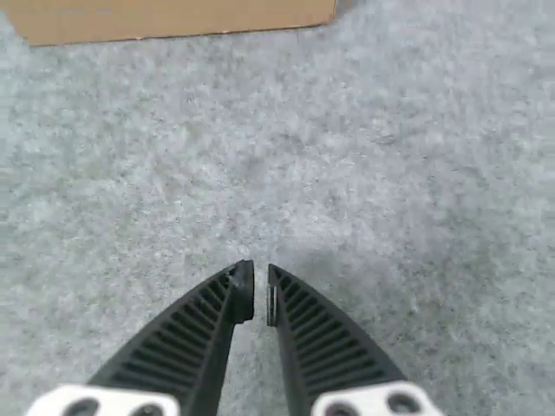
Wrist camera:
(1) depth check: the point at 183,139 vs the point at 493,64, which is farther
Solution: The point at 493,64.
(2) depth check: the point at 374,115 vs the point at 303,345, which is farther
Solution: The point at 374,115.
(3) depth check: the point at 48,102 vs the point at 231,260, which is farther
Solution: The point at 48,102.
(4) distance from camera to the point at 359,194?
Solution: 193mm.
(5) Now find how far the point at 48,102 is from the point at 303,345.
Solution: 199mm.
